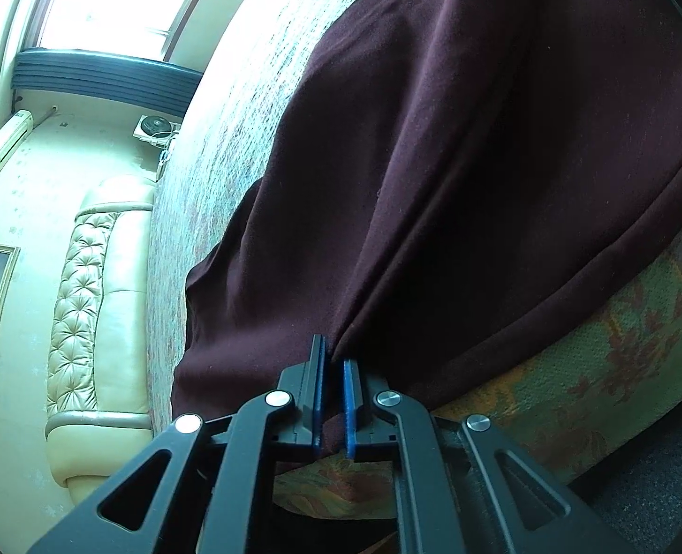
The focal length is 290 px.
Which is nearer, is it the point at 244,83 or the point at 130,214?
the point at 244,83

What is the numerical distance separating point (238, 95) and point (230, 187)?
0.562ft

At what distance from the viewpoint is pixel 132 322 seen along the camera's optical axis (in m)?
1.097

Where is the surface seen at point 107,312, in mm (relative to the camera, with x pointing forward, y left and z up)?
(1066, 1135, -180)

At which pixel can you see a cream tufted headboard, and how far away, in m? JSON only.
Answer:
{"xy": [94, 296], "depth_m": 1.074}

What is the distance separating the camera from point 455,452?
64 millimetres

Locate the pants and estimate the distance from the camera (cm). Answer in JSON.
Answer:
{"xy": [473, 179], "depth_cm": 8.3}

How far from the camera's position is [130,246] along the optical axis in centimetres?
129.1

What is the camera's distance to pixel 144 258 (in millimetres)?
1288

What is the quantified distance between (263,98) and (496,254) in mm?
252

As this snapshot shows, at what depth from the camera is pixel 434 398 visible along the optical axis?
93 millimetres

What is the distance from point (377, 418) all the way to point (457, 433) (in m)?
0.024

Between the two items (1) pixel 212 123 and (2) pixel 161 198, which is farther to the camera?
(2) pixel 161 198

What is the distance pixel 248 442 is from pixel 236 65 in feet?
1.891

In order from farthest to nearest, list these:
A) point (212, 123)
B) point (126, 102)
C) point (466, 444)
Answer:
1. point (126, 102)
2. point (212, 123)
3. point (466, 444)

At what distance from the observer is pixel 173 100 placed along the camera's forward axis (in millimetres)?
2132

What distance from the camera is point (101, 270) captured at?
3.804ft

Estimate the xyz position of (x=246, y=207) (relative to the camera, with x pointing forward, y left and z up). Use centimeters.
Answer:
(19.8, 6.8, 5.0)

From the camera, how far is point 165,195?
1071mm
